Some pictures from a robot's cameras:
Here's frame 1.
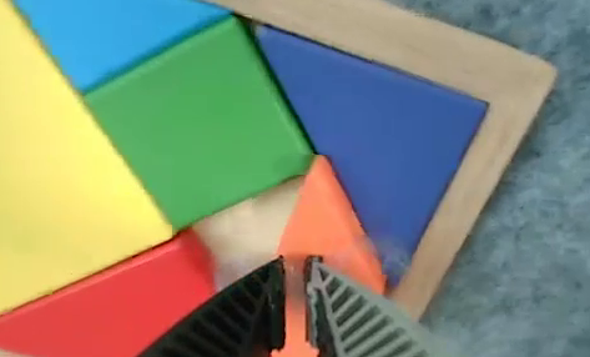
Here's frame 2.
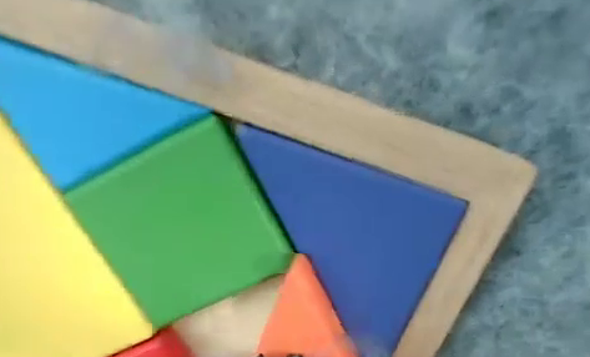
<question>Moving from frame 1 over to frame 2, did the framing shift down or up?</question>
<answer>up</answer>
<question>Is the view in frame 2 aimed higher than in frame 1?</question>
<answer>yes</answer>
